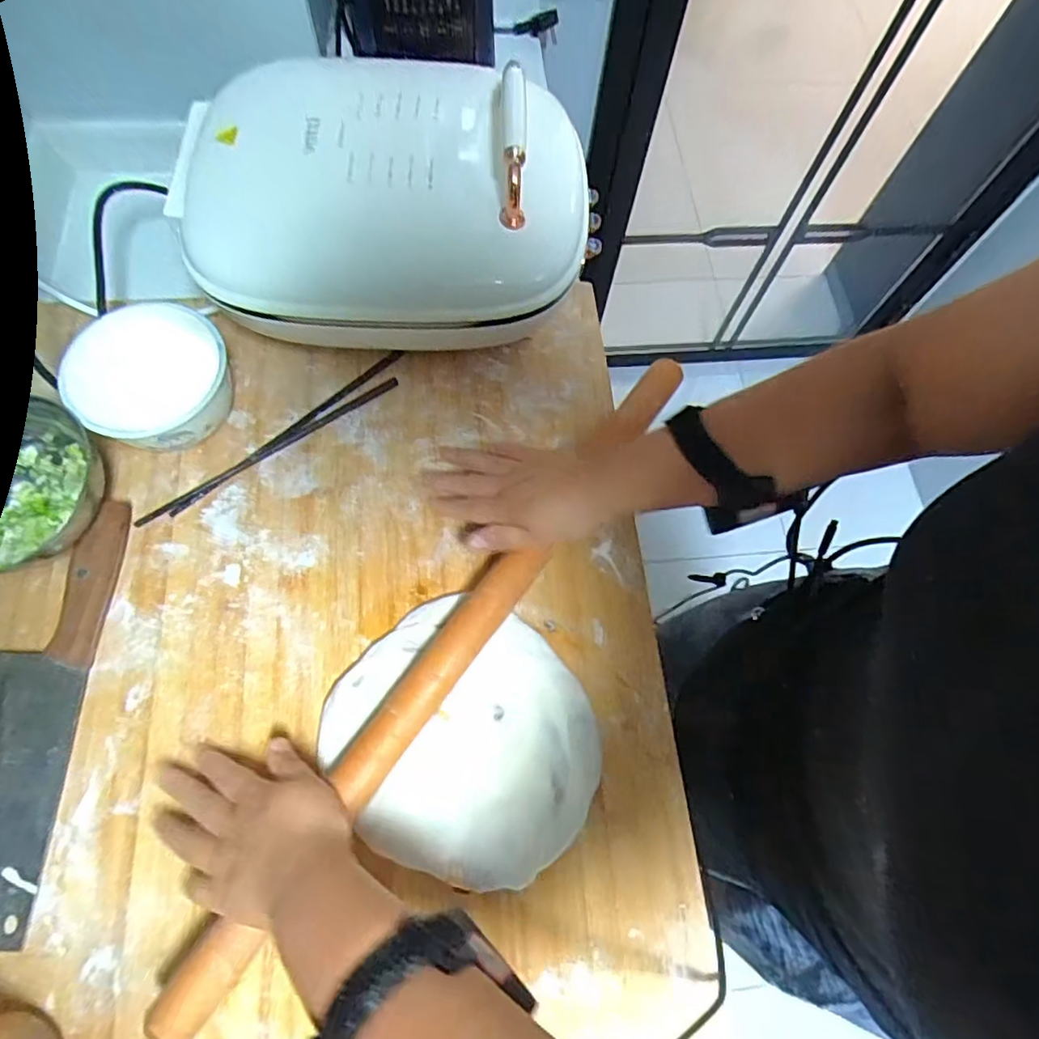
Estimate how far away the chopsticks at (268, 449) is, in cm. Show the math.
Edge pixels: (137, 527), (402, 353)
Actual size: about 27.0 cm
Size in pixels = sqrt((402 - 137)^2 + (527 - 353)^2) = 317 px
Focal length: about 600 px
Depth = focal length * actual size / size in pixels = 600 * 27.0 / 317 = 51.1 cm
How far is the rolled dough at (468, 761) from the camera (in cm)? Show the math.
Edge pixels: (367, 648), (560, 858)
Actual size: about 20.7 cm
Size in pixels = sqrt((560 - 367)^2 + (858 - 648)^2) = 285 px
Depth = focal length * actual size / size in pixels = 600 * 20.7 / 285 = 43.6 cm
